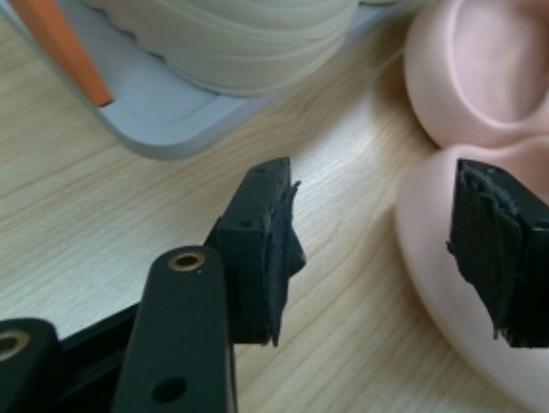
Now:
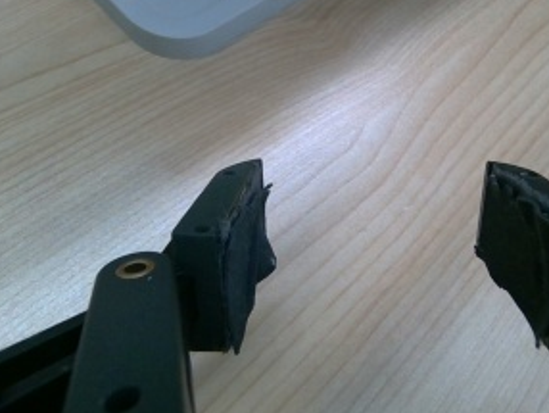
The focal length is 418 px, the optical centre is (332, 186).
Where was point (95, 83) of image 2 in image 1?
[85, 189]
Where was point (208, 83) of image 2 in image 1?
[193, 183]
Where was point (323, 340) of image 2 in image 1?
out of view
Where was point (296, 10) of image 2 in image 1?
[278, 104]
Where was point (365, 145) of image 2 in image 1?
[344, 236]
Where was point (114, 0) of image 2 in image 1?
[103, 111]
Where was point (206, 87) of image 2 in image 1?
[191, 186]
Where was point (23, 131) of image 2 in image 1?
[15, 241]
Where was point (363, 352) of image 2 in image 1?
out of view
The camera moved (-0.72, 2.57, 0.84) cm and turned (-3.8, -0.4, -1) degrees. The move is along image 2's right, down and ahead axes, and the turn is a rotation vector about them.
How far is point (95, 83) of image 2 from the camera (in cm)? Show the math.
In image 1: (85, 189)
Lens distortion: small
Without the rotation = (85, 189) rotated by (3.8, 0.4, 1) degrees = (89, 157)
Shift in y = 157 − 83 = 74 px
Pixels from centre = 157 − 186 = -29 px
Depth = (focal length × move down − pixels from centre × move ahead) ÷ shift = (418 × 2.57 − (-29) × 0.84) ÷ 74 = (1074.26 − (-24.36)) ÷ 74 = 1098.62 ÷ 74 = 14.8 cm
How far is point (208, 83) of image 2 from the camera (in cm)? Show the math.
In image 1: (193, 183)
Lens distortion: small
Without the rotation = (193, 183) rotated by (3.8, 0.4, 1) degrees = (196, 153)
Shift in y = 153 − 83 = 70 px
Pixels from centre = 153 − 186 = -33 px
Depth = (focal length × move down − pixels from centre × move ahead) ÷ shift = (418 × 2.57 − (-33) × 0.84) ÷ 70 = (1074.26 − (-27.72)) ÷ 70 = 1101.98 ÷ 70 = 15.7 cm
